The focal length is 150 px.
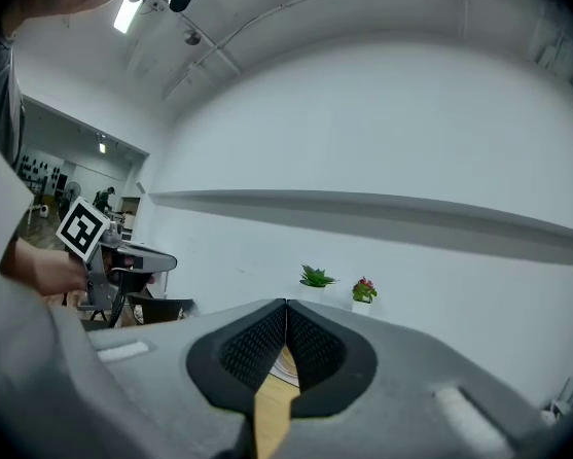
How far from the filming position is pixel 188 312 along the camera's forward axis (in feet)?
3.971

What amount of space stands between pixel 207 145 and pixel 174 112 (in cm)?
216.0

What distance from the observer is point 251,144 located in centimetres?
93.5

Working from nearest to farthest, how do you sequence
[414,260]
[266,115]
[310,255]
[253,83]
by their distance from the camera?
1. [414,260]
2. [310,255]
3. [266,115]
4. [253,83]

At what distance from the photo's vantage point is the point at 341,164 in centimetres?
62.9

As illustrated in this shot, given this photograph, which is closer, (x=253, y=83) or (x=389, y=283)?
(x=389, y=283)

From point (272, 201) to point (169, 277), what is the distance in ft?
4.932

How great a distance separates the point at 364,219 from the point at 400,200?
0.629 ft

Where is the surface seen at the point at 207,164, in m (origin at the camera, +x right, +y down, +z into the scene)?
(-0.666, -0.543, 1.166)

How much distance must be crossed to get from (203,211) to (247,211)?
56.0 cm

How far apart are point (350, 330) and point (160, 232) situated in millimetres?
2420

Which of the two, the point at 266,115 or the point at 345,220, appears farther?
the point at 266,115

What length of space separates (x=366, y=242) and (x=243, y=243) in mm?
744

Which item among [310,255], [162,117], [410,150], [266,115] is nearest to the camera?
[410,150]

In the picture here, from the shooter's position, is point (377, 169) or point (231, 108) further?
point (231, 108)

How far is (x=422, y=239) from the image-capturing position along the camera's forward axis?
0.549 metres

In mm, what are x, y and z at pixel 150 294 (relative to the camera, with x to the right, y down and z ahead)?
(-1804, 879, 1612)

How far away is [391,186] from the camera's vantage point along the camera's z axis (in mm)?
516

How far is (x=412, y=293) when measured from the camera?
1.756ft

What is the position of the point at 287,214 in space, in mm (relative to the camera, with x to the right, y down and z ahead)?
(6, -86, 890)

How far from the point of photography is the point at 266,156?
33.29 inches

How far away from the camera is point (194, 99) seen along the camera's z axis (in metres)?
1.940

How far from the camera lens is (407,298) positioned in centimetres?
53.9
